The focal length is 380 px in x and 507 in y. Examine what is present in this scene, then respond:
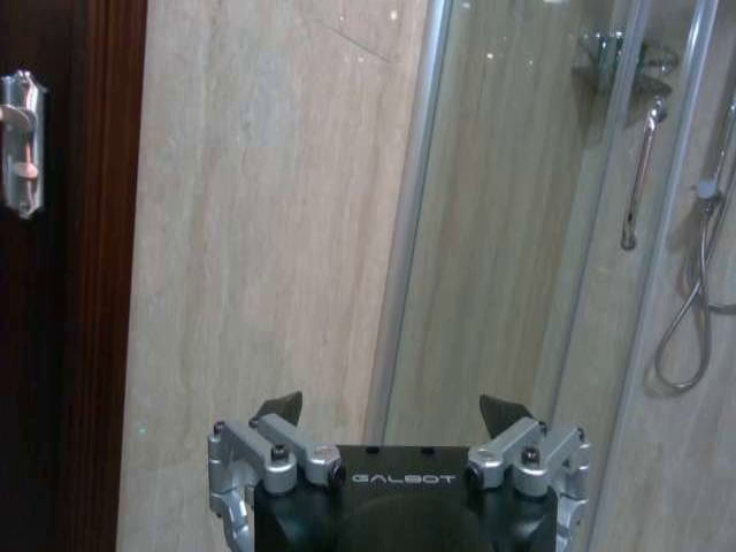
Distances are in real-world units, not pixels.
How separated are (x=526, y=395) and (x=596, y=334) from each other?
30.0cm

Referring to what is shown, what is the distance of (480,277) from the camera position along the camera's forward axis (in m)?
0.788

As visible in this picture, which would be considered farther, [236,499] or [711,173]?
[711,173]

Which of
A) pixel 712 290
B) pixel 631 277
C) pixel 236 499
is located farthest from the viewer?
pixel 631 277

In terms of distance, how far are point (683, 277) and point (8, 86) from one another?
1.590m

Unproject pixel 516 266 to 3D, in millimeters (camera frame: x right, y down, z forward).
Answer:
(477, -32, 1248)

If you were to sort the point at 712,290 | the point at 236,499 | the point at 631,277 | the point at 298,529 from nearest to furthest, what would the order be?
1. the point at 298,529
2. the point at 236,499
3. the point at 712,290
4. the point at 631,277

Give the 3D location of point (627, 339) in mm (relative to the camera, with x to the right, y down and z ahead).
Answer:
(841, 152, 1233)

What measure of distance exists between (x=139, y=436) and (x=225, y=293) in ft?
0.732

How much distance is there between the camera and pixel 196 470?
2.255 ft

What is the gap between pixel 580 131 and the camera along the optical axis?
1.338 m

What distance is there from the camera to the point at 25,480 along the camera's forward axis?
617 mm

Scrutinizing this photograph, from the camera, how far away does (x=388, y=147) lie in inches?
32.50

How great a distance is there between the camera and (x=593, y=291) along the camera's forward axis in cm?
131.9

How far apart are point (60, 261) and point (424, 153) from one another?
66.6cm

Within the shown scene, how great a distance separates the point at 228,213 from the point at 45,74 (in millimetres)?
273

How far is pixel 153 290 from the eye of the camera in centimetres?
58.9

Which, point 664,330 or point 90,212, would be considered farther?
point 664,330

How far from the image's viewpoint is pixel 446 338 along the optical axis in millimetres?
929

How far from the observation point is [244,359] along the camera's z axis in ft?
2.317

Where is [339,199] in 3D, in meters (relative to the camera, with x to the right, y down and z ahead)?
(-0.071, -0.124, 0.775)

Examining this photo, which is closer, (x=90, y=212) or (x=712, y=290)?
(x=90, y=212)

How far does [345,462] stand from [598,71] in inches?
59.75
